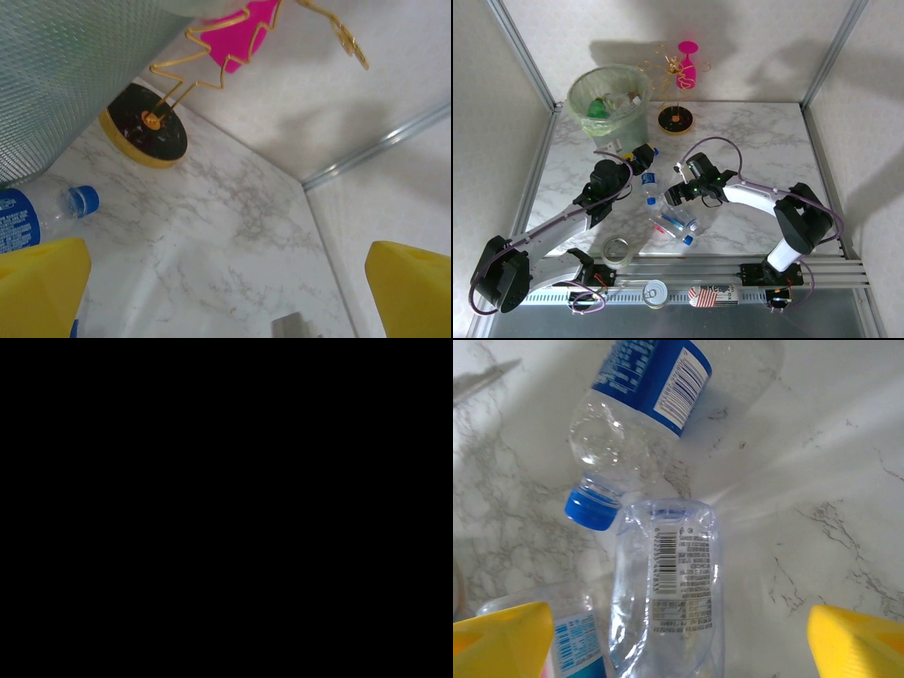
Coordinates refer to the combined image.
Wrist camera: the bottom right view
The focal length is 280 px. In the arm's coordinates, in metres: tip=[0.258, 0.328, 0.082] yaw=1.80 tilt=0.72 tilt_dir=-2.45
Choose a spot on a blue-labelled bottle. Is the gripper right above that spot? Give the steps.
Blue-labelled bottle: pixel (643, 397)
Spot straight below the gripper: (699, 608)
Offset right in the image ≈ -0.024 m
Offset up in the image ≈ 0.098 m
Image right, in the arm's axes = (cos(yaw), sin(yaw)) = (cos(1.80), sin(1.80)) = (-0.227, 0.974)
Image up, in the arm's axes = (-sin(yaw), cos(yaw)) = (-0.974, -0.227)
Move = offset right * image right + offset up * image up = -0.024 * (-0.227, 0.974) + 0.098 * (-0.974, -0.227) = (-0.090, -0.046) m
New position = tip + move = (0.258, 0.328) + (-0.090, -0.046) = (0.168, 0.282) m
Distance to move = sqrt((-0.090)^2 + (-0.046)^2) = 0.101 m
Lined up (within 0.02 m)? 0.101 >= 0.02, so no
